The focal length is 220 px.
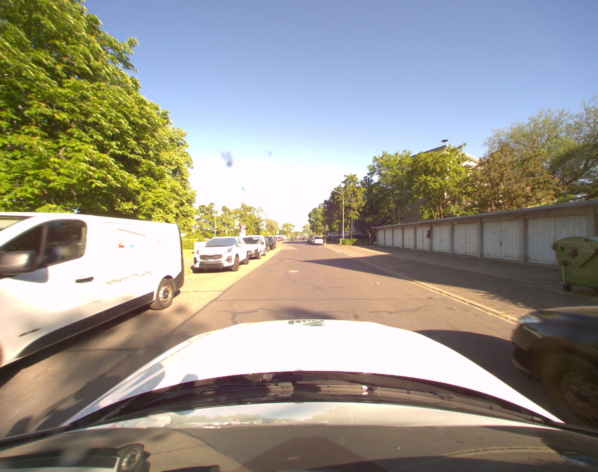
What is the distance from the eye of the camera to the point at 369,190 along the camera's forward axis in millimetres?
38886

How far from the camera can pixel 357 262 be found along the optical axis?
1396cm

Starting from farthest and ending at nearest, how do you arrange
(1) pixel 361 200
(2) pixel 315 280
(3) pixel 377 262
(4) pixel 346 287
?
1. (1) pixel 361 200
2. (3) pixel 377 262
3. (2) pixel 315 280
4. (4) pixel 346 287

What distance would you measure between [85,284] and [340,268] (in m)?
9.06

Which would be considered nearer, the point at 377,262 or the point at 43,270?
the point at 43,270

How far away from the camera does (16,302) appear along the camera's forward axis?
2358 mm

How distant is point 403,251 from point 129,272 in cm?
2257

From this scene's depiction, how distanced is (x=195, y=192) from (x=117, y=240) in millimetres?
26153

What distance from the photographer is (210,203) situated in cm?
5191

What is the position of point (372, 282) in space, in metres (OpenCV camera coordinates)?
(2.36, 1.59, 7.57)

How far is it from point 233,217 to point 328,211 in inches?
1081

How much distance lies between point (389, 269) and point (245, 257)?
25.1 ft

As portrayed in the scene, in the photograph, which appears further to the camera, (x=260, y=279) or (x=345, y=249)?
(x=345, y=249)

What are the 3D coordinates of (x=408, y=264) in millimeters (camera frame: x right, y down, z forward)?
(5642, 1606, 12048)

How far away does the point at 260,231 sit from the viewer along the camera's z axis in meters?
63.4

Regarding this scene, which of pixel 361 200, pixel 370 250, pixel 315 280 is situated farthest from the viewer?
pixel 361 200

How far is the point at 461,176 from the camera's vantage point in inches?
1158

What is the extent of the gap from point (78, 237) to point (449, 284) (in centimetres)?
896

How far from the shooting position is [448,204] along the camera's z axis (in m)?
31.5

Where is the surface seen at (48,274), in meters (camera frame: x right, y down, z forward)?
(-3.02, 0.47, 2.66)

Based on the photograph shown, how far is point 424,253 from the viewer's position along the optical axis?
18.9m

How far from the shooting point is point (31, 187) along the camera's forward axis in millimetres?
7607

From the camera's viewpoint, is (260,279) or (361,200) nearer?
(260,279)
